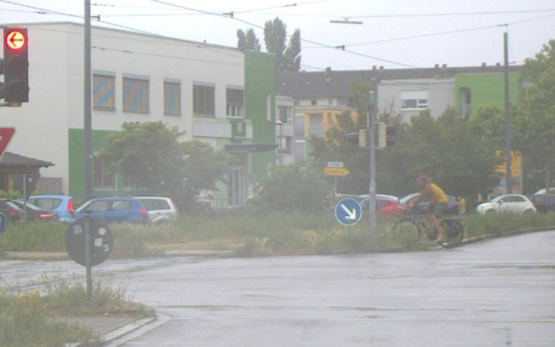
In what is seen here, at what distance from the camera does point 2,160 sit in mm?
21128

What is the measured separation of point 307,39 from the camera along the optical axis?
69.3 ft

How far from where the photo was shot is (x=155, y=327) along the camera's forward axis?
2613 cm

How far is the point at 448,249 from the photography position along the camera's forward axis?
55.2 meters

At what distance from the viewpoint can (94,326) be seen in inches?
922

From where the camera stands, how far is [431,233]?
54908 mm
